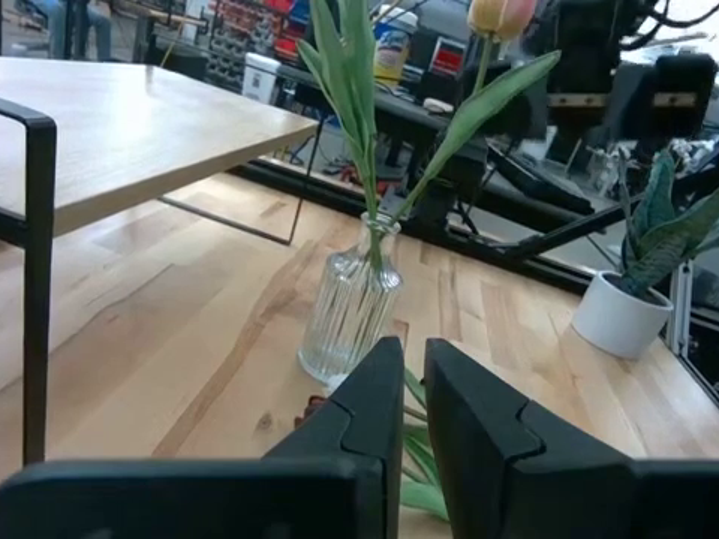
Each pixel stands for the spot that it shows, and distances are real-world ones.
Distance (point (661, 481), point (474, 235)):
84 cm.
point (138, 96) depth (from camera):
42 cm.
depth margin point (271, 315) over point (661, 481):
44 cm.
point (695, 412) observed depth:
55 cm.
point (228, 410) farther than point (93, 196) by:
14 cm.
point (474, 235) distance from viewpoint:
85 cm.
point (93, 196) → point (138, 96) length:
25 cm.
